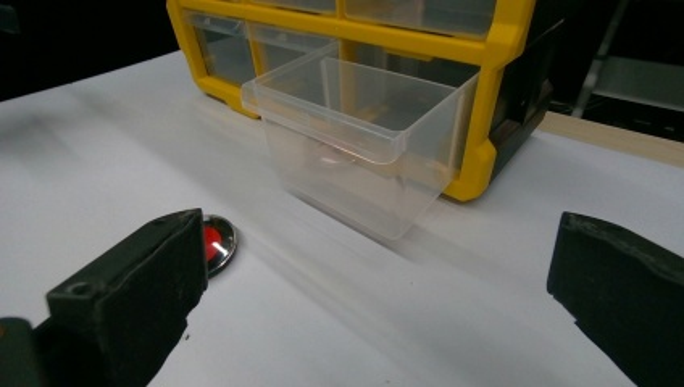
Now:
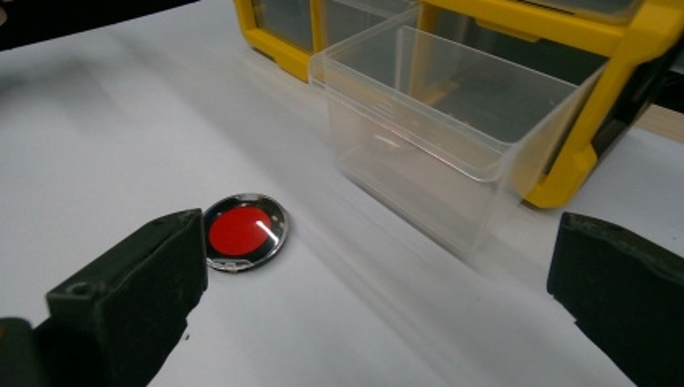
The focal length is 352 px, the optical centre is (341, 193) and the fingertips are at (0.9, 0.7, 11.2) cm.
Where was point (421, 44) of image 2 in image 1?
[345, 73]
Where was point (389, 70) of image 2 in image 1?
[319, 95]
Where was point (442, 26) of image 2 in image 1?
[363, 58]
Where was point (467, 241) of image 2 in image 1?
[393, 231]
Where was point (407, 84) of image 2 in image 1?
[338, 108]
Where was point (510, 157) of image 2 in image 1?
[401, 142]
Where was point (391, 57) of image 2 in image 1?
[320, 85]
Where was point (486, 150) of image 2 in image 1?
[378, 137]
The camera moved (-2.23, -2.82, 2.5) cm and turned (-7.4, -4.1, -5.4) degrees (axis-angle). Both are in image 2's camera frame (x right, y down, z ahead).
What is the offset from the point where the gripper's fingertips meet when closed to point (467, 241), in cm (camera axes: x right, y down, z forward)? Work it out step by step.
In image 1: (393, 231)
Lens distortion: small
With the camera's turn undone = (393, 231) rotated by (7.4, 4.1, 5.4) degrees = (417, 192)
Parallax in x = 417 - 467 = -50 px
Pixels from centre = 417 - 341 = 76 px
Depth = (focal length * move right - pixels from centre * move ahead) / parallax = (352 * (-2.23) - 76 * 2.5) / (-50) = (-784.96 - 190) / (-50) = -974.96 / (-50) = 19.5 cm
Right of the camera = (x - centre x) * depth / focal length = (467 - 341) * 19.5 / 352 = 7.0 cm
Down from the camera = (y - centre y) * depth / focal length = (241 - 193) * 19.5 / 352 = 2.7 cm
Offset = (right, down, depth) - fingertips = (7.0, 2.7, 19.5) - (0.9, 0.7, 11.2) = (6.1, 2.0, 8.3) cm
If I closed now, would that point be between the fingertips? no
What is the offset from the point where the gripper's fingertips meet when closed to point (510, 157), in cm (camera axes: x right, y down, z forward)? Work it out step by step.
In image 1: (401, 142)
Lens distortion: small
With the camera's turn undone = (401, 142) rotated by (7.4, 4.1, 5.4) degrees = (436, 101)
Parallax in x = 436 - 510 = -74 px
Pixels from centre = 436 - 341 = 95 px
Depth = (focal length * move right - pixels from centre * move ahead) / parallax = (352 * (-2.23) - 95 * 2.5) / (-74) = (-784.96 - 237.5) / (-74) = -1022.46 / (-74) = 13.8 cm
Right of the camera = (x - centre x) * depth / focal length = (510 - 341) * 13.8 / 352 = 6.6 cm
Down from the camera = (y - centre y) * depth / focal length = (157 - 193) * 13.8 / 352 = -1.4 cm
Offset = (right, down, depth) - fingertips = (6.6, -1.4, 13.8) - (0.9, 0.7, 11.2) = (5.7, -2.1, 2.6) cm
If I closed now, would that point be between the fingertips? no
